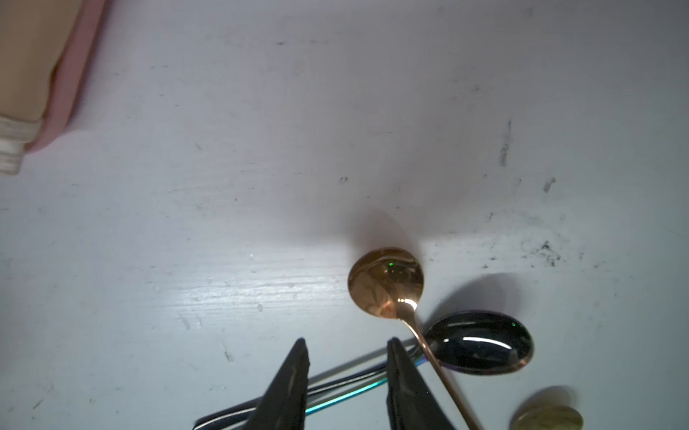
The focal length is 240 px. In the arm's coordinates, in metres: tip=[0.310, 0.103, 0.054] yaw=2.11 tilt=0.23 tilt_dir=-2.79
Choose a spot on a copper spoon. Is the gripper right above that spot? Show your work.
Copper spoon: at (386, 285)
Going straight down, the gripper lands at: (341, 290)
Offset right in the image ~ 0.023 m
Offset up in the image ~ 0.009 m
Image right, in the arm's axes = (cos(yaw), sin(yaw)) = (cos(2.11), sin(2.11)) = (-0.513, 0.858)
Image up, in the arm's axes = (-sin(yaw), cos(yaw)) = (-0.858, -0.513)
Move = offset right * image right + offset up * image up = 0.023 * (-0.513, 0.858) + 0.009 * (-0.858, -0.513) = (-0.020, 0.015) m
New position = tip + move = (0.310, 0.103) + (-0.020, 0.015) = (0.290, 0.118) m
Distance to move = sqrt((-0.020)**2 + 0.015**2) = 0.025 m
Lined up (within 0.02 m)? 0.025 >= 0.02, so no
